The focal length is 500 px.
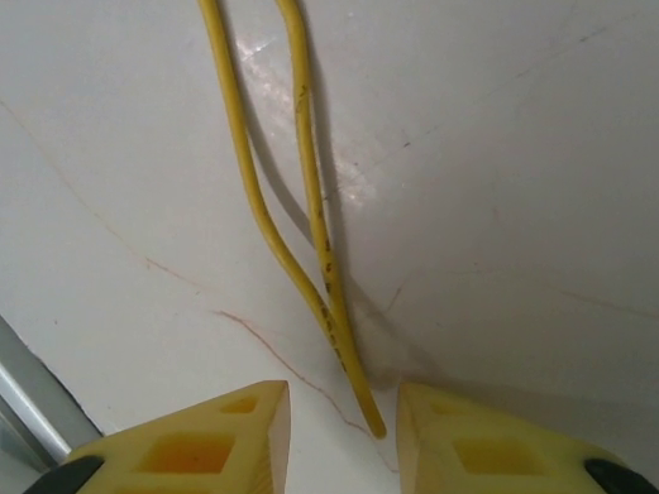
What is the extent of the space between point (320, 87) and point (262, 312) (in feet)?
0.15

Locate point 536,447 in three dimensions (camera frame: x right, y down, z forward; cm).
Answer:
(2.8, 2.7, 6.8)

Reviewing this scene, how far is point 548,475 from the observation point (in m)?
0.06

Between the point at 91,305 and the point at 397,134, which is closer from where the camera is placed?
the point at 397,134

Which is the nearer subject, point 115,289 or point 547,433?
point 547,433

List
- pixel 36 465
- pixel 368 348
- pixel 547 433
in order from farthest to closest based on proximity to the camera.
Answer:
1. pixel 36 465
2. pixel 368 348
3. pixel 547 433

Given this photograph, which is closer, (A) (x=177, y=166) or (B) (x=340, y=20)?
(B) (x=340, y=20)

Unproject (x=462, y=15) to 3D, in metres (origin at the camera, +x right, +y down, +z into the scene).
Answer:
(0.019, -0.033, 0.069)

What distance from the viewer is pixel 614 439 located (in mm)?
83

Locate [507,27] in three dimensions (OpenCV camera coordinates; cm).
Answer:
(2.5, -3.1, 6.8)

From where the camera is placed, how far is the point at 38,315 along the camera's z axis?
0.431 ft

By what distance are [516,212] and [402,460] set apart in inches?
1.80

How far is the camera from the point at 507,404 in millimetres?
88

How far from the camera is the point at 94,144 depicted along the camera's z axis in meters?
0.10

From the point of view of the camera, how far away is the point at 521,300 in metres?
0.08

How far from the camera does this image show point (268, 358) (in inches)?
4.18

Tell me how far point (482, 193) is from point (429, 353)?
31mm

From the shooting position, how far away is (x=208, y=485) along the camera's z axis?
0.06 meters

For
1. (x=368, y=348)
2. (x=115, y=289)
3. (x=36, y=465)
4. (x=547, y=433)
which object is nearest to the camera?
(x=547, y=433)

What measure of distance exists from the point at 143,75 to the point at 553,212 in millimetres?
77

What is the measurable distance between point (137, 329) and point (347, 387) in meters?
0.05

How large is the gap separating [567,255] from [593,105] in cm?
2.3

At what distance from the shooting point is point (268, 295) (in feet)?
0.33
